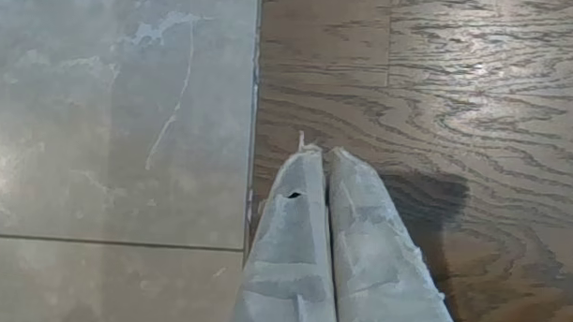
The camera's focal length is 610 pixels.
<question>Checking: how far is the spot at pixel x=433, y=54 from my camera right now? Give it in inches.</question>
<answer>24.0 inches</answer>
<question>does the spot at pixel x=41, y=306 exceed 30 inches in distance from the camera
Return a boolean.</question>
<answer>false</answer>
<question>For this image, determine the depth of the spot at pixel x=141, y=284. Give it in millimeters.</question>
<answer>596 millimeters</answer>
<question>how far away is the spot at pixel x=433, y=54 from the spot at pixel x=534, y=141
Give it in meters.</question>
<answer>0.132 meters</answer>
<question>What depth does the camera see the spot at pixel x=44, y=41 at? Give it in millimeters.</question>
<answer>611 millimeters</answer>
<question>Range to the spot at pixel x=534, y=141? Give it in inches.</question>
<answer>23.8 inches</answer>
